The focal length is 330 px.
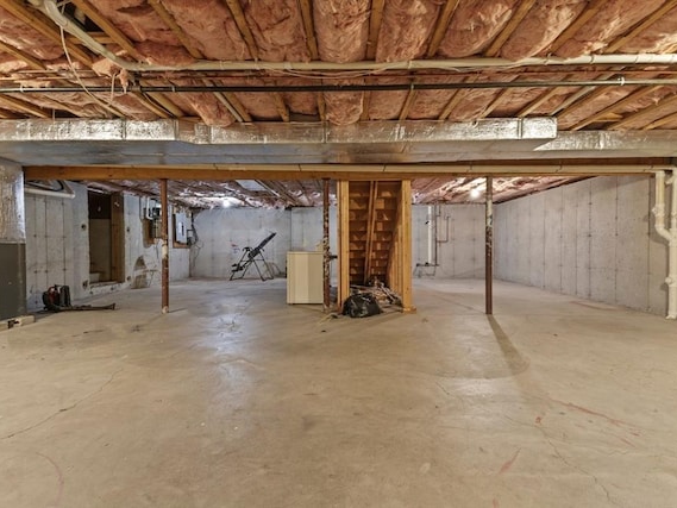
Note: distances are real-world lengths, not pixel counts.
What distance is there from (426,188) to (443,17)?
5607 millimetres

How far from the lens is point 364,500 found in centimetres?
123

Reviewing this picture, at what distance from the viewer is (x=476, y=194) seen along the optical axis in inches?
318

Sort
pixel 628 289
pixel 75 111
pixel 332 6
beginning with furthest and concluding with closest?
pixel 628 289, pixel 75 111, pixel 332 6

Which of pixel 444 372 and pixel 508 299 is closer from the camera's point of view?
pixel 444 372

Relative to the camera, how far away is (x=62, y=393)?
7.03ft

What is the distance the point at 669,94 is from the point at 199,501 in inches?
162

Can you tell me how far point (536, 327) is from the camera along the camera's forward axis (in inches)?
149

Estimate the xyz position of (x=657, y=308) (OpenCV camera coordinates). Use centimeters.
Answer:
(433, 74, 445)

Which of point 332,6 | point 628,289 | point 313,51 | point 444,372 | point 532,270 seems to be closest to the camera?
point 332,6

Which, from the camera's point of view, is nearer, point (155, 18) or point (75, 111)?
point (155, 18)

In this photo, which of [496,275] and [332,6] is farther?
[496,275]

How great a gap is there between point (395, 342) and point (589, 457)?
6.11 ft

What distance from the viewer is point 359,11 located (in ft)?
5.54

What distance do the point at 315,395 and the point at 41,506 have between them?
1.29m

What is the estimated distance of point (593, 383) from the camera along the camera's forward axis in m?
2.25

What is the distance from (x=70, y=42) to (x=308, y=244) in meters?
8.24

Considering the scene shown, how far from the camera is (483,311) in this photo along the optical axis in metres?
4.78

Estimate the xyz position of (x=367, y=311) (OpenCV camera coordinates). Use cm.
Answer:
(38, 77, 442)

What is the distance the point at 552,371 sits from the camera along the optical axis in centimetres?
246

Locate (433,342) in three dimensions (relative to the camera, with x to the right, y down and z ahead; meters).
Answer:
(0.94, 0.87, 3.25)

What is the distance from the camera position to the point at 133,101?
2.74 metres

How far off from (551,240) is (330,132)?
238 inches
